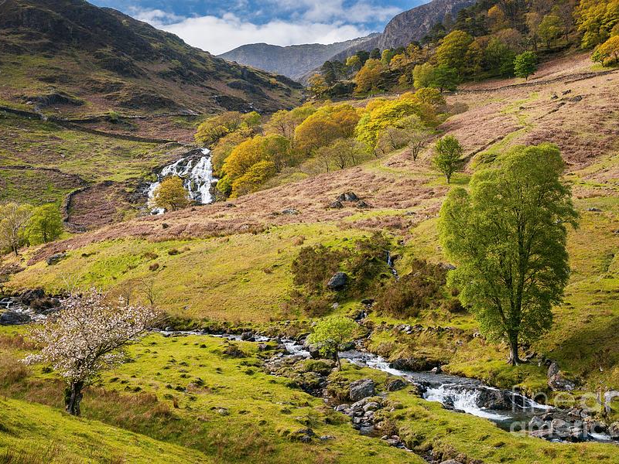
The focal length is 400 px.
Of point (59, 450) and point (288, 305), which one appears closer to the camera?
point (59, 450)

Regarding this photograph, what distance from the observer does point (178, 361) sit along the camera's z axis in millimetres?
35766

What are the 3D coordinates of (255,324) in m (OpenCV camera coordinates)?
(-6.44, 11.07, 47.19)

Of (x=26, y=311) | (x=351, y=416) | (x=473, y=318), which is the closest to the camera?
(x=351, y=416)

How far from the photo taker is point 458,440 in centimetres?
2213

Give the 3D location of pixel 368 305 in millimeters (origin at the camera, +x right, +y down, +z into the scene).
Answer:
(6880, 8645, 46285)

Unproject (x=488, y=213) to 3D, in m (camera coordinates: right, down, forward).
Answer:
(14.04, -1.47, 31.28)

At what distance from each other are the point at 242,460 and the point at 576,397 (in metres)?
21.1

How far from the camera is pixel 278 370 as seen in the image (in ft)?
113

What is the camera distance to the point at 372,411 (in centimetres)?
2659

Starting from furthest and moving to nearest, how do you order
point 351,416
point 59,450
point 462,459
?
point 351,416, point 462,459, point 59,450

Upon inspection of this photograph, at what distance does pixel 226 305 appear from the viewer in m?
52.1

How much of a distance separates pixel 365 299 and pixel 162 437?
29.5 metres

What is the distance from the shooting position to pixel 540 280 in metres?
31.1

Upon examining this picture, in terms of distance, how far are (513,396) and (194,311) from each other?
1511 inches

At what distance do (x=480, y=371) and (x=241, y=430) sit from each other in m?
19.0

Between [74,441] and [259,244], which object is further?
[259,244]

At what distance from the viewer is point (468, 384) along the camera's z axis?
29586 millimetres

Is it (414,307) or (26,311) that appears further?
(26,311)

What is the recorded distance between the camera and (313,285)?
50.9 meters

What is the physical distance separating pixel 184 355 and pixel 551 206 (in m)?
34.2

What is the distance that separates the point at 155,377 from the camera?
31.5 metres

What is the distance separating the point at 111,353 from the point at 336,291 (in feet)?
94.7
